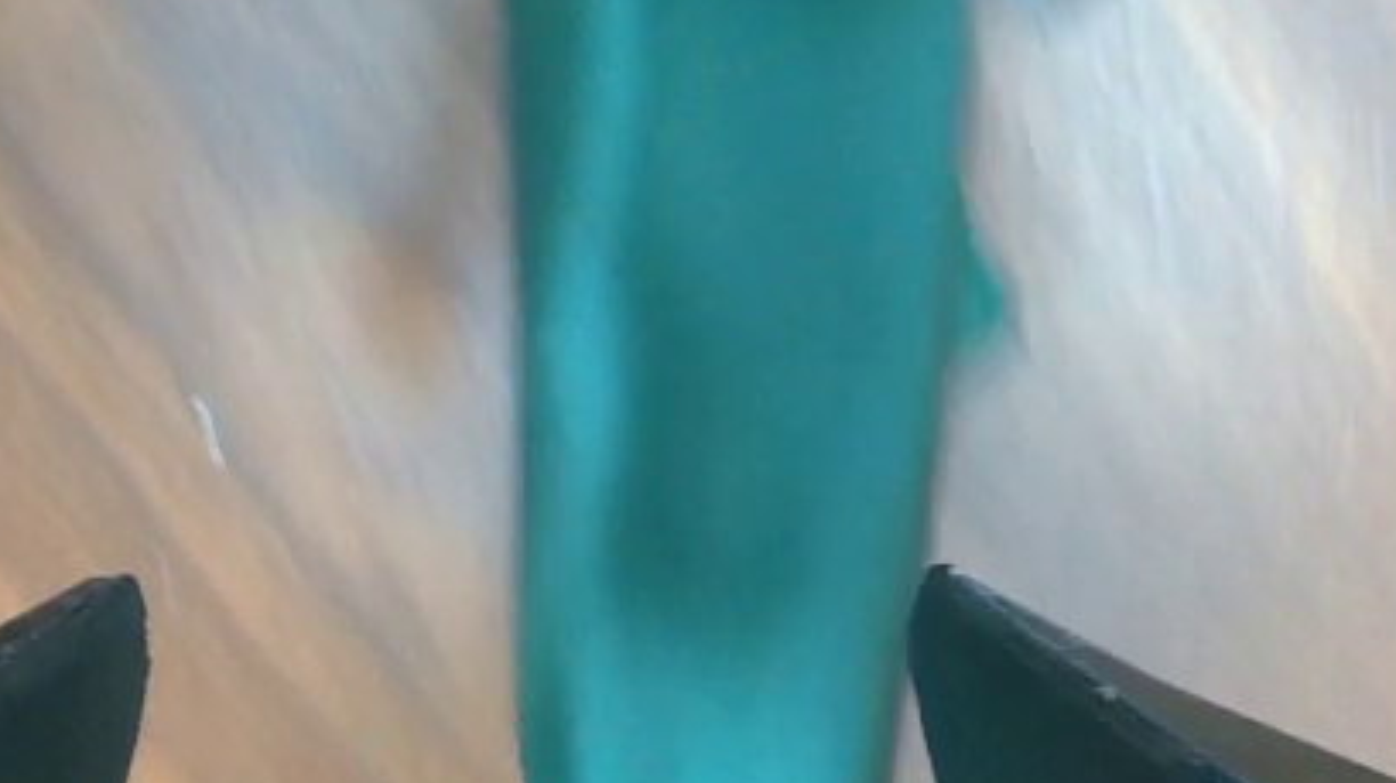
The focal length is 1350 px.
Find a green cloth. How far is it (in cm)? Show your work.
Pixel: (733, 42)
Edge pixels: (526, 371), (947, 361)
Size in the image = √((947 - 526)² + (371 - 361)²) = 421 px
Actual size ≈ 6.1 cm
Depth = focal length · actual size / size in the image = 1350 · 6.1 / 421 = 19.6 cm
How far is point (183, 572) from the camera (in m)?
0.23
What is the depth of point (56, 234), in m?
0.21
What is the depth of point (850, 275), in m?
0.19
